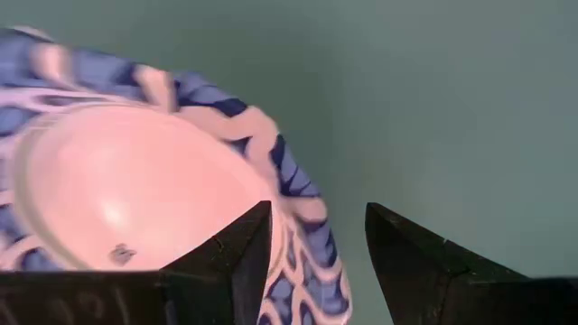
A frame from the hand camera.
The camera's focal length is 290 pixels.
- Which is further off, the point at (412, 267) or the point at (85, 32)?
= point at (85, 32)
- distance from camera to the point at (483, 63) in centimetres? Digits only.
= 11.1
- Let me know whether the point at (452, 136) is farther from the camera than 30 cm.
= No.
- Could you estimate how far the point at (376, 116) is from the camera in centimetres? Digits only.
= 12.4
